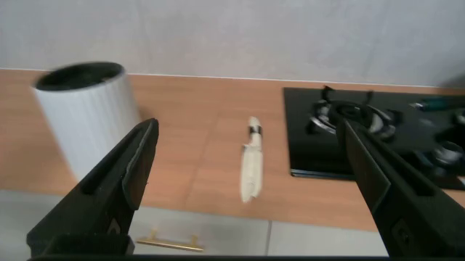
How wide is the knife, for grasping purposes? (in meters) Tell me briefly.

0.043 metres

